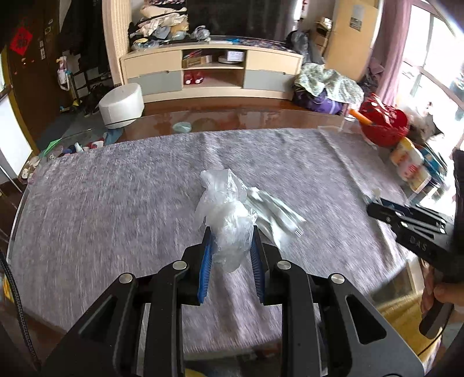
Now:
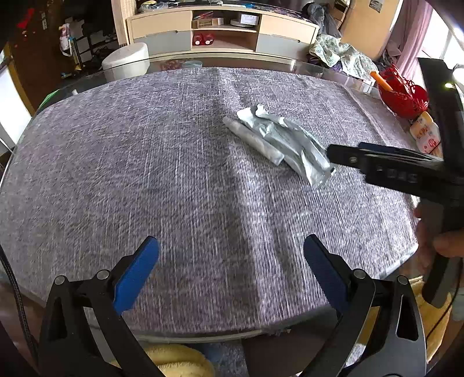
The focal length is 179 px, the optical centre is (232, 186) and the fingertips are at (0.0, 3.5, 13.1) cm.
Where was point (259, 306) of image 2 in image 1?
[239, 333]
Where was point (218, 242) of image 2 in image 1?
[209, 292]
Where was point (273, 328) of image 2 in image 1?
[251, 348]
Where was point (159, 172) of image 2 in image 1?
[163, 242]
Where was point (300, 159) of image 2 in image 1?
[270, 225]
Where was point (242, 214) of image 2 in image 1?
[225, 273]
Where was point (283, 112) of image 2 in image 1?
[260, 179]
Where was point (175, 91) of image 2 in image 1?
[169, 163]
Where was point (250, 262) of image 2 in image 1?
[231, 304]
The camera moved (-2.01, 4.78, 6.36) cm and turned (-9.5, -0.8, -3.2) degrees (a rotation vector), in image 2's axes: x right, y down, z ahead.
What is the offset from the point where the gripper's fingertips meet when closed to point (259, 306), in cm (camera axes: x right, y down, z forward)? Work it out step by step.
In image 1: (239, 333)
Lens distortion: too large to triangulate
Depth by eye ~ 12.1 cm
Right of the camera ~ 2.2 cm
Down from the camera ~ 9.8 cm
Offset = (right, down, depth) - fingertips = (2.2, 9.8, 12.1) - (0.0, 3.5, 13.1) = (2.2, 6.3, -1.0) cm
Between the fingers? no
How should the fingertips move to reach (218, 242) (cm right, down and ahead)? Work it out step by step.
In image 1: (209, 292)
Lens distortion: too large to triangulate
Depth by eye ~ 14.7 cm
Right of the camera = (x - centre x) * depth / focal length = (218 - 232) * 14.7 / 179 = -1.1 cm
Down from the camera = (y - centre y) * depth / focal length = (242 - 186) * 14.7 / 179 = 4.6 cm
Offset = (right, down, depth) - fingertips = (-1.1, 4.6, 14.7) - (0.0, 3.5, 13.1) = (-1.1, 1.1, 1.6) cm
Between the fingers? maybe
